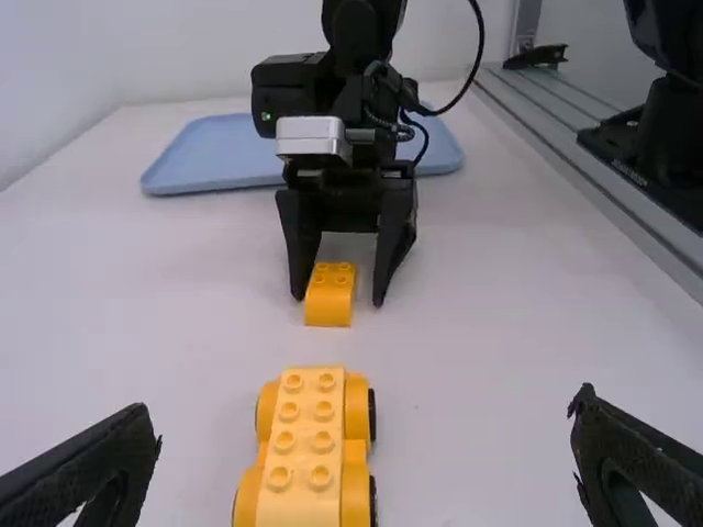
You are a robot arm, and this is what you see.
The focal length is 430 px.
Q1. Ignoring left-right and up-down, how far ahead of the fingers along the gripper's pointing direction is the small yellow block at (331, 288)? Answer in cm.
A1. The small yellow block at (331, 288) is 19.1 cm ahead.

Q2. In the left-right direction, how far is the small yellow block at (331, 288) from the fingers? Answer in cm.
A2. It's 2.1 cm to the left.

